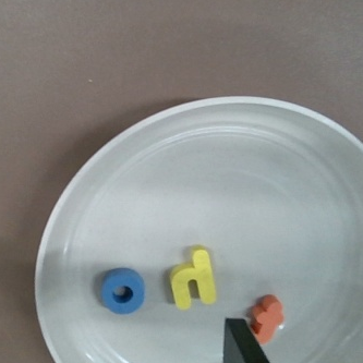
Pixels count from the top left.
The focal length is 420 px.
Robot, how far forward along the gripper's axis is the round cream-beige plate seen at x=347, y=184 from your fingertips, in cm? 6.4 cm
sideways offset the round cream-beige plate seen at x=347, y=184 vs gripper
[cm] right by 12.6 cm
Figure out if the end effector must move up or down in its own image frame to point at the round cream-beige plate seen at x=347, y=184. up
